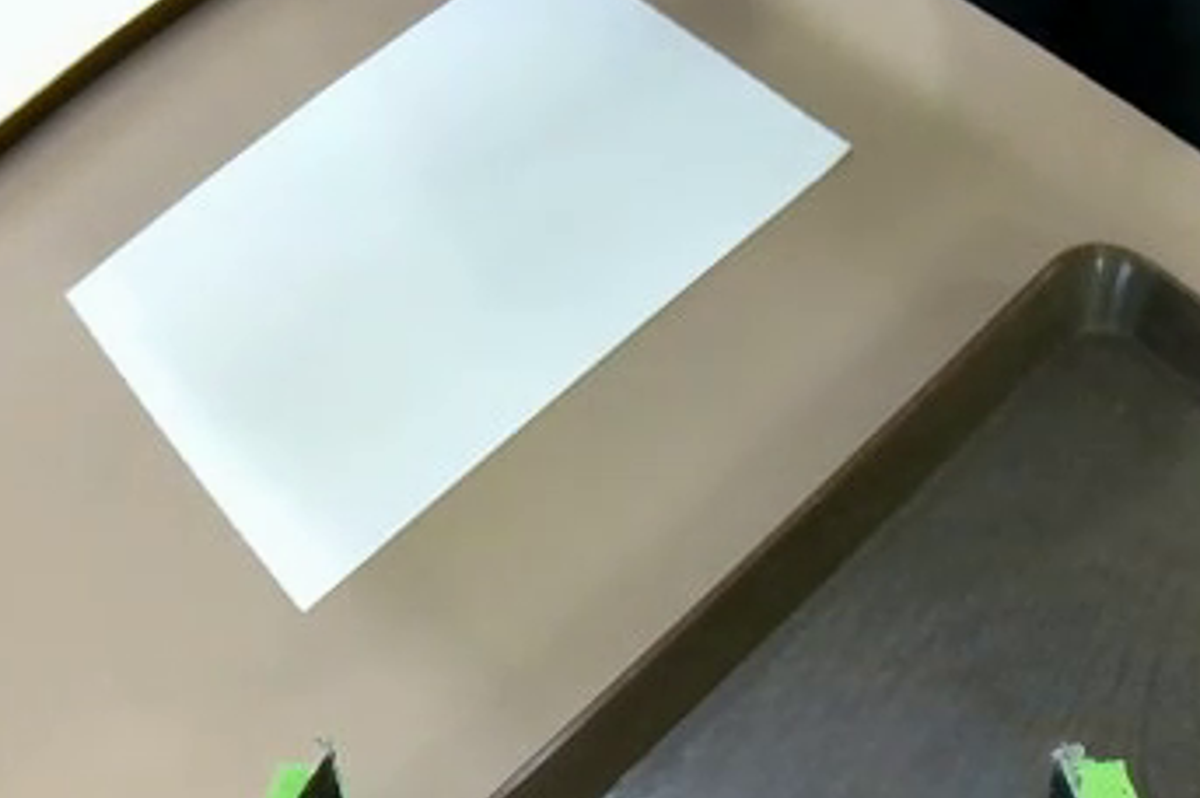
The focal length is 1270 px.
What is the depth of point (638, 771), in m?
0.40
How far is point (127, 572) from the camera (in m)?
0.46
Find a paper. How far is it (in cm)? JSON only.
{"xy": [372, 299], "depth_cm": 48.0}
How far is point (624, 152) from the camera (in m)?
0.49
